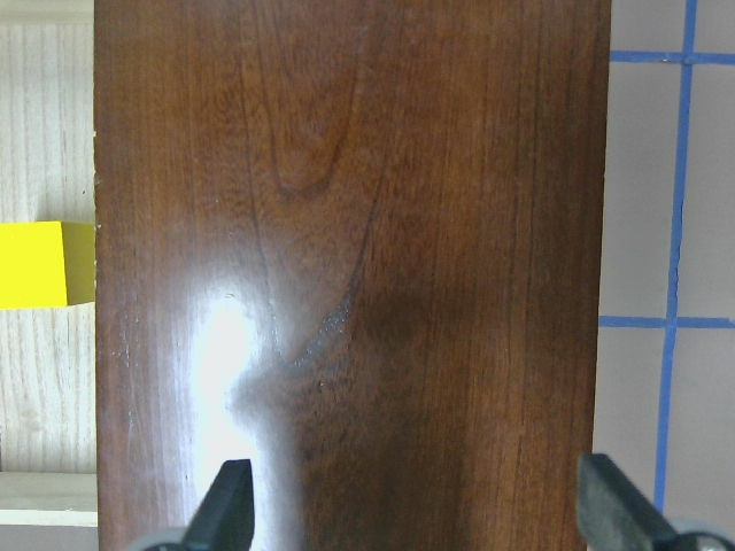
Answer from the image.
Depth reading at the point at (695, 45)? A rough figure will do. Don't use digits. Forty-seven centimetres.
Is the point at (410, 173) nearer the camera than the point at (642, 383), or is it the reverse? The point at (410, 173).
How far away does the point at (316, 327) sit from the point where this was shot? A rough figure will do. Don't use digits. Twenty-seven centimetres.
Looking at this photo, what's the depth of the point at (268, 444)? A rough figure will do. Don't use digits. Twenty-eight centimetres.
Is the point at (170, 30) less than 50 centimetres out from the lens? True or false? True.
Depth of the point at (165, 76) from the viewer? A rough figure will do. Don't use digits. Twenty-six centimetres.
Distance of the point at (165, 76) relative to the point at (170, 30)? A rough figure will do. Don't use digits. Two centimetres.
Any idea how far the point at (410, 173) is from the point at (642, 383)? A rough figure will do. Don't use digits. Thirty-six centimetres.
